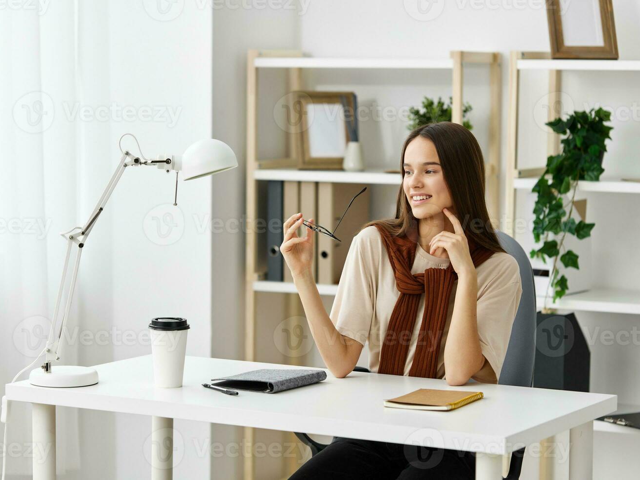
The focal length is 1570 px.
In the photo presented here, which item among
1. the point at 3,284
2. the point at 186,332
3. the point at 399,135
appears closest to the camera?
the point at 186,332

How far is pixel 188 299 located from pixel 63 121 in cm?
73

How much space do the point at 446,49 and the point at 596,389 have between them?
1.33m

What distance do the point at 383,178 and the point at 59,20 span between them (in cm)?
119

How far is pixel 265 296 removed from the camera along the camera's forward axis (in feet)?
19.3

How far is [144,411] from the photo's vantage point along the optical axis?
2.95 m

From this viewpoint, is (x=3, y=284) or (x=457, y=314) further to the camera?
(x=3, y=284)

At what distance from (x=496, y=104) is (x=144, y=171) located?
125 centimetres

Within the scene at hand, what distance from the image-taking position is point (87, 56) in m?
5.23

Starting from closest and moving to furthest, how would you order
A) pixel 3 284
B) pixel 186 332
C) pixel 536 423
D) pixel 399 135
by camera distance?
pixel 536 423 → pixel 186 332 → pixel 3 284 → pixel 399 135

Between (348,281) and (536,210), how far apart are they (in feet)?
4.72

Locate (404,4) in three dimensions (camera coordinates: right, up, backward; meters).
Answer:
(0.31, 0.86, -5.77)

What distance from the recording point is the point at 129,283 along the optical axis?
5397 millimetres

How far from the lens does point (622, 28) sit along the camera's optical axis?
524 cm

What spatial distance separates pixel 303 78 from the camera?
607 centimetres

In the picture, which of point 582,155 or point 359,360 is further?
point 359,360

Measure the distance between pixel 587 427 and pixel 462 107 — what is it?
2.15 meters

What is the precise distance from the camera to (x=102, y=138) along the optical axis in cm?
532

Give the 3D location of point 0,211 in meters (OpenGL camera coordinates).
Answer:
(-0.95, 0.08, -4.67)

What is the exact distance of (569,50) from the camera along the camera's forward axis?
4911 mm

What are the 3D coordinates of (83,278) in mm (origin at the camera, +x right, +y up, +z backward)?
(-794, -131, -5291)

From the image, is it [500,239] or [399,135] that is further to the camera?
[399,135]

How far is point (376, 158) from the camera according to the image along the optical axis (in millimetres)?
5954
